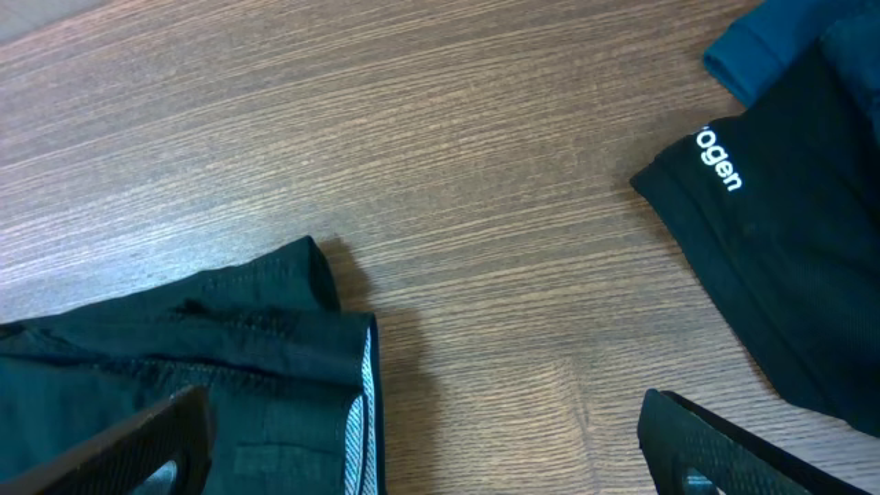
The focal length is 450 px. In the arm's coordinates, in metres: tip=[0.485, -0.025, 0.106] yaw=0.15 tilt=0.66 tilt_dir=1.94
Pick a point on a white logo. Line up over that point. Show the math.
White logo: pixel (712, 157)
Spot straight below the gripper: (477, 373)
Error right in the image ≈ 0.102 m
Error up in the image ≈ 0.090 m
Image right, in the arm's axes = (cos(yaw), sin(yaw)) = (cos(0.15), sin(0.15)) = (0.989, 0.149)
Image up, in the arm's axes = (-sin(yaw), cos(yaw)) = (-0.149, 0.989)
Move = error right · image right + error up · image up = 0.102 · (0.989, 0.149) + 0.090 · (-0.149, 0.989) = (0.087, 0.104) m
New position = tip + move = (0.485, -0.025) + (0.087, 0.104) = (0.572, 0.079) m
Length of the move = √(0.087² + 0.104²) = 0.136 m
Already lined up (within 0.02 m)? 0.136 ≥ 0.02, so no
